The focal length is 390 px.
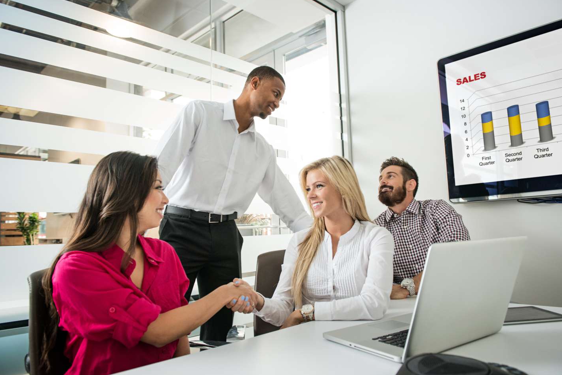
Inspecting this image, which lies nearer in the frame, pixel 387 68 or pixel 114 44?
pixel 114 44

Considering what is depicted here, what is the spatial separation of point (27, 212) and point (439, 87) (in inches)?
108

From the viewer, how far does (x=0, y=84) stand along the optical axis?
177cm

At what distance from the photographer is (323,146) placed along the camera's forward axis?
3.47 metres

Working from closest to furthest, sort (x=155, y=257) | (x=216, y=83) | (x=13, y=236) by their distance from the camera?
1. (x=155, y=257)
2. (x=13, y=236)
3. (x=216, y=83)

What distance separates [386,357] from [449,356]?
1.13 ft

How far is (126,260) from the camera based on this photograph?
3.88ft

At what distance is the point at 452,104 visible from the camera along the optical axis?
111 inches

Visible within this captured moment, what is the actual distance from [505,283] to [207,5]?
2513 millimetres

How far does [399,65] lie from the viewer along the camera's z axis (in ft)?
10.6

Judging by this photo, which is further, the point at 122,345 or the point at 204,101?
the point at 204,101

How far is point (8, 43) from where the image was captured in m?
1.79

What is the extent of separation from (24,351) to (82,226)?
106 centimetres

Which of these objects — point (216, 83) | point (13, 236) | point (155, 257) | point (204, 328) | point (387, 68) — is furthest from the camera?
point (387, 68)

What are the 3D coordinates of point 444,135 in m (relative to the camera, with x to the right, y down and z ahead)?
(1.20, -0.38, 2.84)

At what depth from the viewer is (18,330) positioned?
69.5 inches

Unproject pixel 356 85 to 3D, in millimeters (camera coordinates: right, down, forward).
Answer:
(690, -932, 3538)

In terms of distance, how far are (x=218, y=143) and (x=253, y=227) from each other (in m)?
0.86

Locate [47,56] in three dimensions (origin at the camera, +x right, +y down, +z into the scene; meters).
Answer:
(-1.14, -0.64, 1.90)

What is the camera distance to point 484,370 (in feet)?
1.72

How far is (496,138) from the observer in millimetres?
2584

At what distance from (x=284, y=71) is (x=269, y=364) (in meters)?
2.78

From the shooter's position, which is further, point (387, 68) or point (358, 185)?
point (387, 68)
